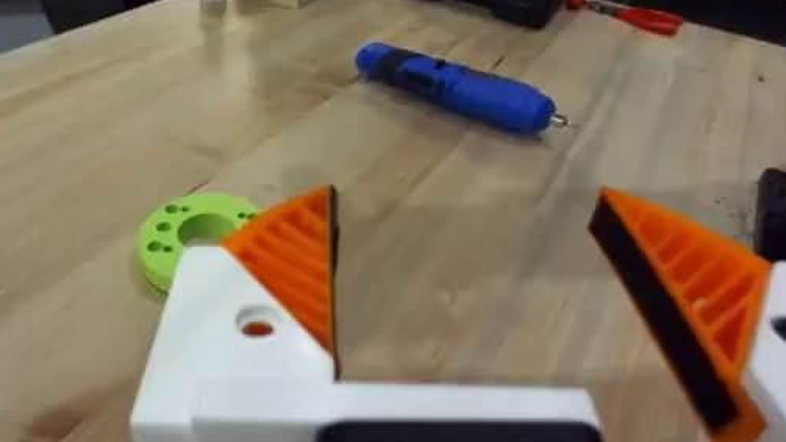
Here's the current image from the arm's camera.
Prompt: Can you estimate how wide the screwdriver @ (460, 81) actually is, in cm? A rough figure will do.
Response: I'd put it at 5 centimeters.

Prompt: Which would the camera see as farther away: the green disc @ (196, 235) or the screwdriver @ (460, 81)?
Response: Looks like the screwdriver.

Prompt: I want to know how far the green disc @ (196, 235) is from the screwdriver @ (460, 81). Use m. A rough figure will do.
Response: I'd say 0.30 meters.

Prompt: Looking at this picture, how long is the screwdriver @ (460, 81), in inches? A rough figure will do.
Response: Probably 9 inches.

